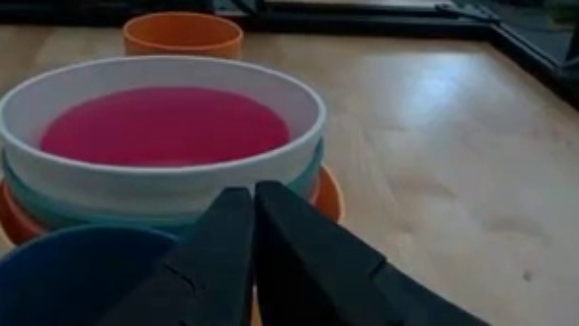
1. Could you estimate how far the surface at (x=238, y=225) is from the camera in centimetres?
8.8 cm.
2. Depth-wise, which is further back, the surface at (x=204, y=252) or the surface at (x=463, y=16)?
The surface at (x=463, y=16).
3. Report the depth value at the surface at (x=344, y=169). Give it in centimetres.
46.1 cm.
